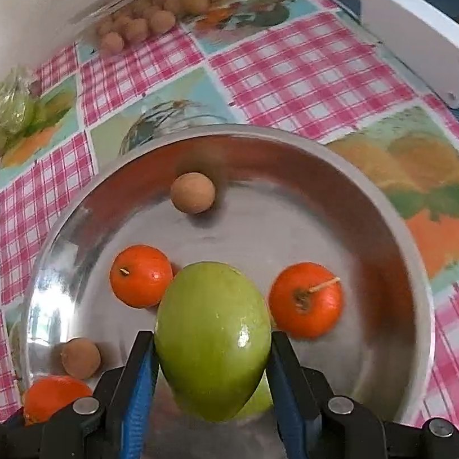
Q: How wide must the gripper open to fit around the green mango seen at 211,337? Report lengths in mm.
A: 38 mm.
